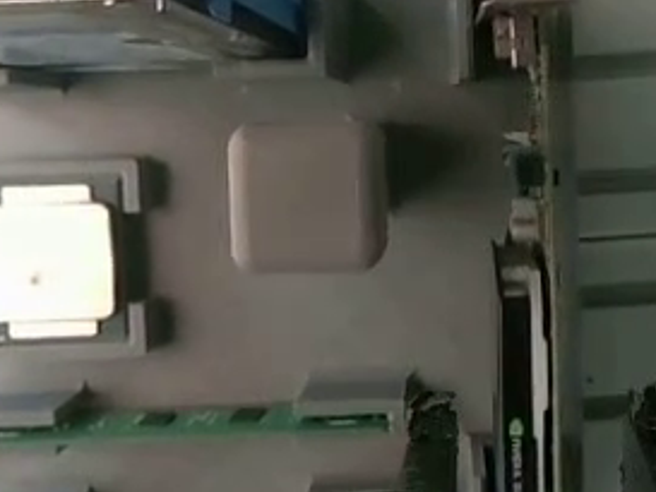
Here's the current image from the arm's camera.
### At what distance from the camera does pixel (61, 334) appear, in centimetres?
The depth is 32.9 cm.

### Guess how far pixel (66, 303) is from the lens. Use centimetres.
Its depth is about 32.6 cm.

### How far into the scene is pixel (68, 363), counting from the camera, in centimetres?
It's about 34.3 cm away.

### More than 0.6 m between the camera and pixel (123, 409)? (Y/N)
N

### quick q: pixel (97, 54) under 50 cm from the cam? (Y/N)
Y

